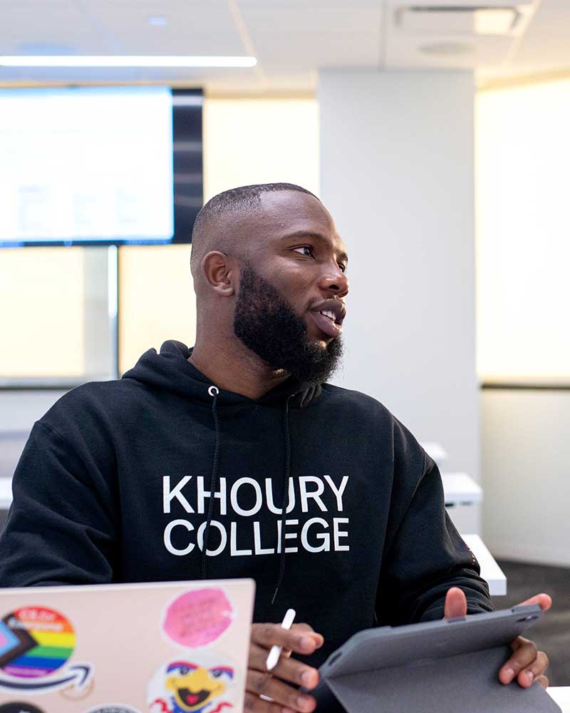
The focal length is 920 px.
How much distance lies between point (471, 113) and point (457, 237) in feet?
2.07

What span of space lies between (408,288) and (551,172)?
1.08 metres

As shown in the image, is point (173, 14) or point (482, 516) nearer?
point (173, 14)

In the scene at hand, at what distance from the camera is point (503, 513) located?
5000 millimetres

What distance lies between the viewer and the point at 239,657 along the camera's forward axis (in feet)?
2.37

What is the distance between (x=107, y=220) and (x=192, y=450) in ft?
12.5

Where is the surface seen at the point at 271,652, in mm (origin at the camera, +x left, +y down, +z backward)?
(14, 307, -949)

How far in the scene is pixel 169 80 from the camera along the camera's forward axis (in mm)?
4828

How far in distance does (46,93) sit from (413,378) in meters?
2.47

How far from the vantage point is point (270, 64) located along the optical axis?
15.0ft

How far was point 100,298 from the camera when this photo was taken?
202 inches

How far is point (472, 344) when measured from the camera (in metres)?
4.66

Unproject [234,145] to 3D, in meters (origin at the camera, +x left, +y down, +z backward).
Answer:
(0.29, -1.21, -5.25)

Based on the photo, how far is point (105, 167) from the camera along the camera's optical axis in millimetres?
4926

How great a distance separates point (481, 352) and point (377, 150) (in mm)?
1286

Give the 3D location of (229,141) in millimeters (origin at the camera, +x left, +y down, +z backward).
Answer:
(321, -1233, -5254)

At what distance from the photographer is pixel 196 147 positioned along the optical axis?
16.0 ft

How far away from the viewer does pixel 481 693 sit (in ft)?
3.12

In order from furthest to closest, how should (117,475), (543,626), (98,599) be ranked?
(543,626) → (117,475) → (98,599)

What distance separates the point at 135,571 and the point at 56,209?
12.9 ft

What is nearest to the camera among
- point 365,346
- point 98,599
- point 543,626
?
point 98,599

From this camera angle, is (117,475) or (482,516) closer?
(117,475)

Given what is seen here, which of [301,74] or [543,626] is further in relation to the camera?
[301,74]
